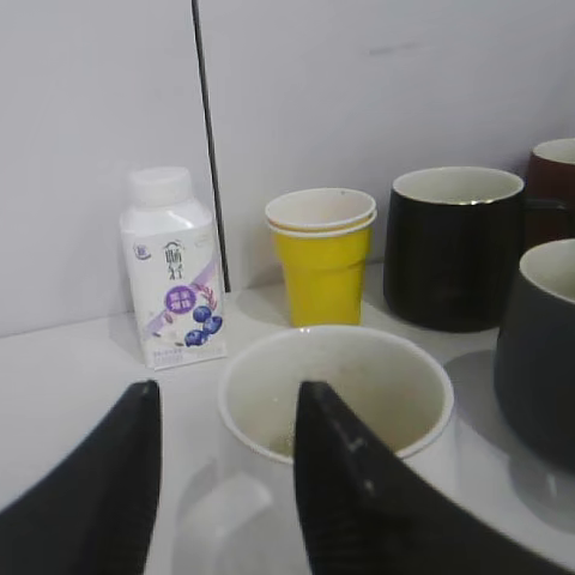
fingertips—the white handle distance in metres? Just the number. 0.074
